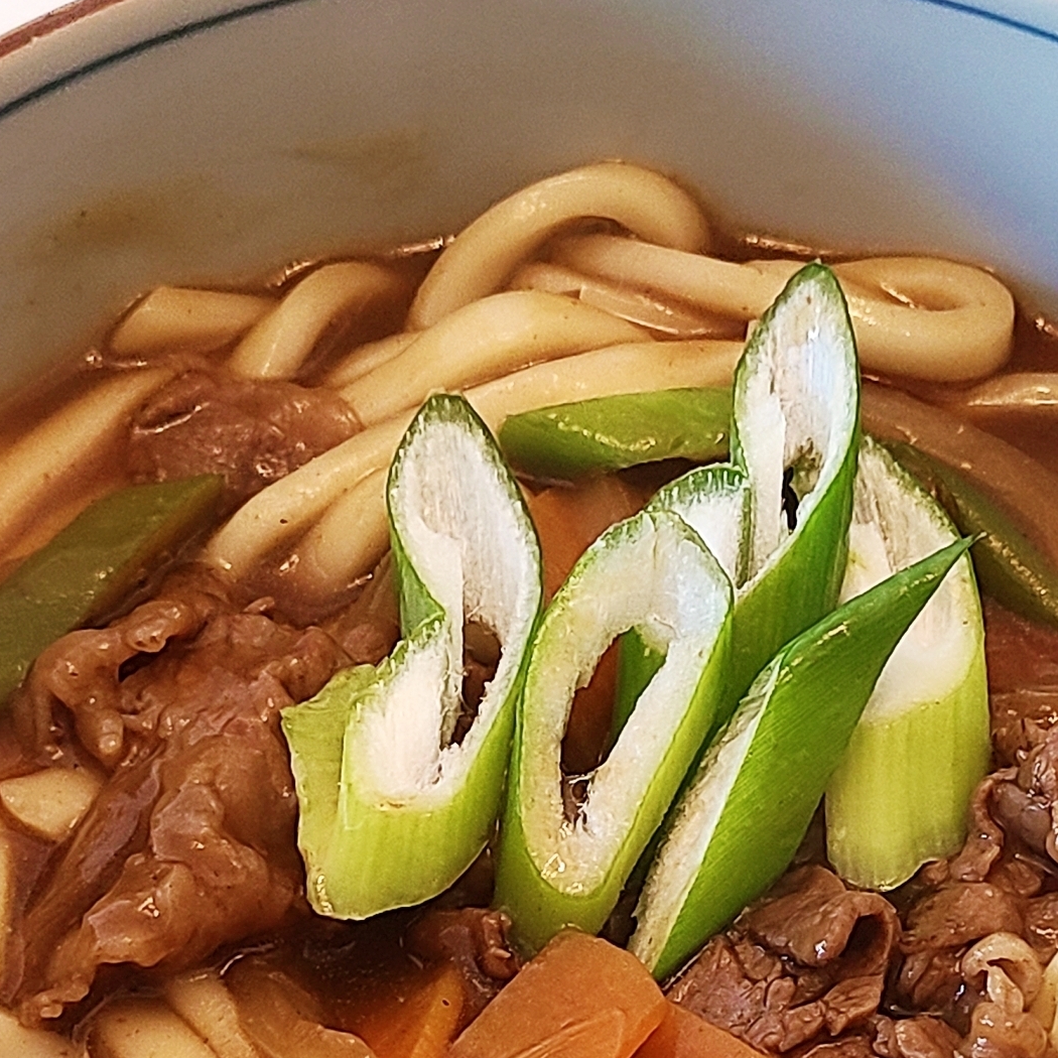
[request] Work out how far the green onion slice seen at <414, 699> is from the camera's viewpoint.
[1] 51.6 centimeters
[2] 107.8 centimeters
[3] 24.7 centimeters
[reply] [3]
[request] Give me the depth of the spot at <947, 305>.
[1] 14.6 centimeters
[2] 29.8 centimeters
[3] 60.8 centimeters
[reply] [2]
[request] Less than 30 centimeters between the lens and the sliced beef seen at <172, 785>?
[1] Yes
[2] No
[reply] [1]
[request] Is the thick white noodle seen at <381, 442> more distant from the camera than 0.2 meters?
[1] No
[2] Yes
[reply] [2]
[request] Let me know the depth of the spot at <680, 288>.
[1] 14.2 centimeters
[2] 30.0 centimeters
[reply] [2]
